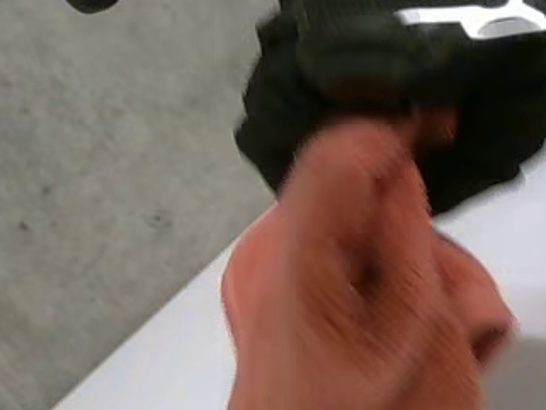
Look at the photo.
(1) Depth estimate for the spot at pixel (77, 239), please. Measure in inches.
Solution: 26.8 in
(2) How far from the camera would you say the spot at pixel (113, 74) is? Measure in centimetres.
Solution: 71.0 cm
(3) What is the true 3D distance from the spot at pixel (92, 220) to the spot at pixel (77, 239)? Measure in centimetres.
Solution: 2.4 cm
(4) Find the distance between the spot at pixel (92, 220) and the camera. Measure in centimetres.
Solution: 69.2 cm
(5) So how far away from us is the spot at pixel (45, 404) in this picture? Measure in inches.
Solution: 25.9 in
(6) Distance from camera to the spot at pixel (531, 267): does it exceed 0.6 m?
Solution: no
